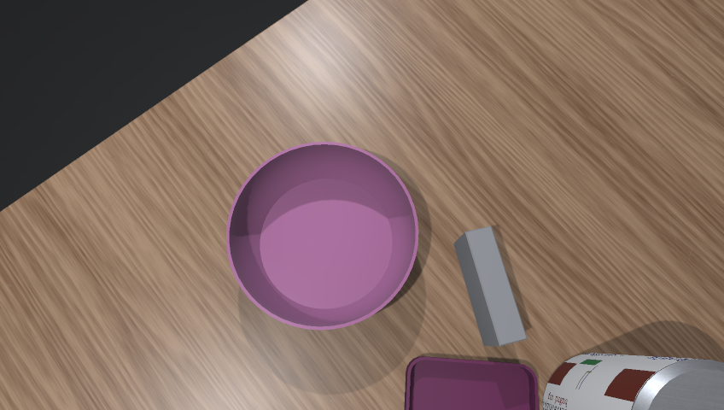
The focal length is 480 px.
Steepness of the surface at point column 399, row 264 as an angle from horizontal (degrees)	62°
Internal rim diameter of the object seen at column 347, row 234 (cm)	11.7 cm
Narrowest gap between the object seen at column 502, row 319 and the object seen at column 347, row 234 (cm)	2.9 cm
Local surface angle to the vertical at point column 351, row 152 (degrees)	7°
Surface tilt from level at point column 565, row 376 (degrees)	90°
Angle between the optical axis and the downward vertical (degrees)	16°
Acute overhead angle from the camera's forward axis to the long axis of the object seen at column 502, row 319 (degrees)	14°
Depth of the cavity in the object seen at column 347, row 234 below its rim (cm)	3.4 cm
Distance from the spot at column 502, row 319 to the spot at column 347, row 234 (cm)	11.7 cm
